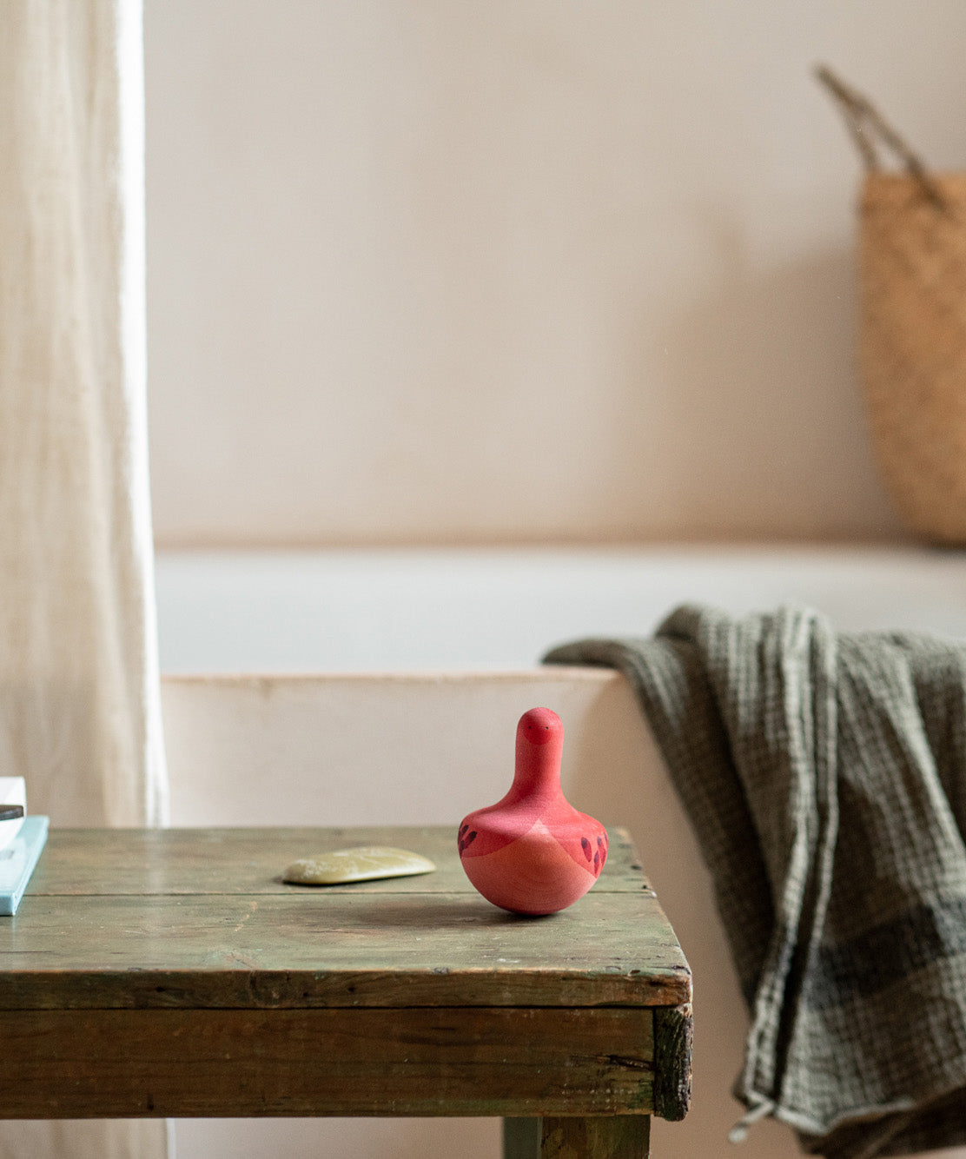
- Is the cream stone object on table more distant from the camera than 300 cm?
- nope
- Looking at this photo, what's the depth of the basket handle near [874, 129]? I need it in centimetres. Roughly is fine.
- about 201 cm
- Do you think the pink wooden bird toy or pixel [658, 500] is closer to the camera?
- the pink wooden bird toy
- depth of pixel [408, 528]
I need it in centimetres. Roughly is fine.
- about 205 cm
